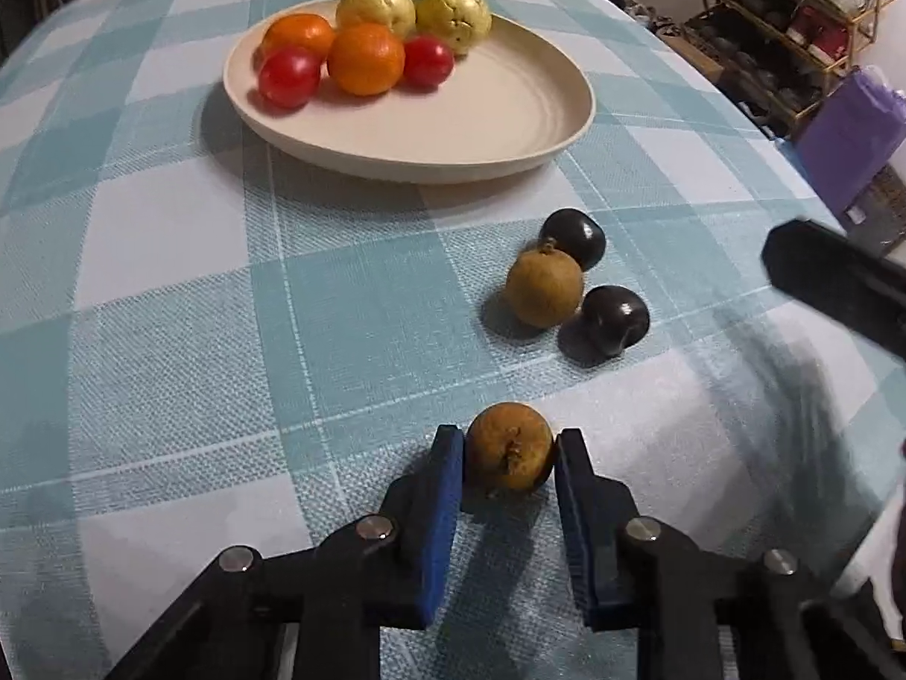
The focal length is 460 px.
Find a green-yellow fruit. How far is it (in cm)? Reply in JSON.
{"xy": [453, 10], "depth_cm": 25.1}
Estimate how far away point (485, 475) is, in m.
0.12
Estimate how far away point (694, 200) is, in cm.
28.6
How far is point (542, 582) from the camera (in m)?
0.13
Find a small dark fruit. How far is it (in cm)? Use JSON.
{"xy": [615, 314], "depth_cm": 17.6}
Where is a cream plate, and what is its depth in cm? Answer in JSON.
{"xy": [515, 101], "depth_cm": 27.5}
